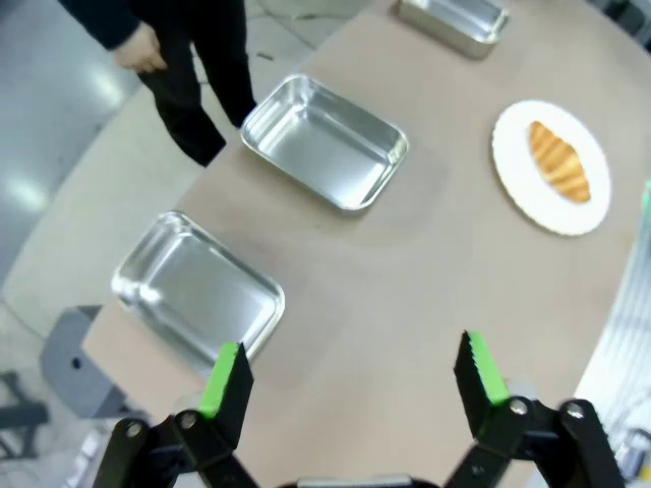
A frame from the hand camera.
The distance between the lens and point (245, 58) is 1000 millimeters.
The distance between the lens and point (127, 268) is 391 millimeters.
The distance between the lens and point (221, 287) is 433 millimeters.
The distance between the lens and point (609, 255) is 452 millimeters.
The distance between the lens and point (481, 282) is 441 millimeters.
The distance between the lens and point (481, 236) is 455 millimeters.
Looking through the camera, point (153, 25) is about 618 millimeters away.
